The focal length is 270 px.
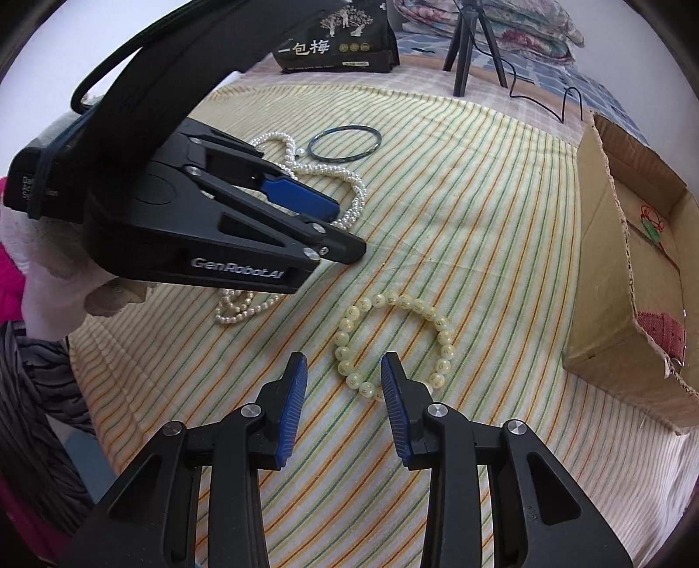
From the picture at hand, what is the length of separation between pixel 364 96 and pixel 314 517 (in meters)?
0.405

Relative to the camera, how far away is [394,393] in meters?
0.088

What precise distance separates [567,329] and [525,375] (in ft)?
0.143

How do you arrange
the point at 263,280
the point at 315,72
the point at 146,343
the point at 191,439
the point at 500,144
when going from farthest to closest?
the point at 315,72, the point at 500,144, the point at 146,343, the point at 263,280, the point at 191,439

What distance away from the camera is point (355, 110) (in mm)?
257

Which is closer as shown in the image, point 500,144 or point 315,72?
point 500,144

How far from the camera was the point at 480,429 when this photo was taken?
0.224 ft

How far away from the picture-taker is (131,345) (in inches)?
6.15

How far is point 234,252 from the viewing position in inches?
2.84

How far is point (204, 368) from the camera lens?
0.141 meters

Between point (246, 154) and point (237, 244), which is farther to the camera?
point (246, 154)

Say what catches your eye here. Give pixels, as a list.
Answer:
- long cardboard box (612,284)
- thick twisted pearl necklace (358,192)
- tangled small pearl strand (238,313)
- blue bangle (345,160)
- yellow bead bracelet (444,337)
- black printed bag (337,44)

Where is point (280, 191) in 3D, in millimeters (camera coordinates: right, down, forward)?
(-37, -58, 148)

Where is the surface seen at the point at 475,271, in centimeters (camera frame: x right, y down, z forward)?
(7.7, -1.1, 14.4)

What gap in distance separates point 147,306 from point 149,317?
11mm

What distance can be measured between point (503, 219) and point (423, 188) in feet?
0.205

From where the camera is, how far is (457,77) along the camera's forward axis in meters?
0.265

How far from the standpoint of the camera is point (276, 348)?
0.142 m
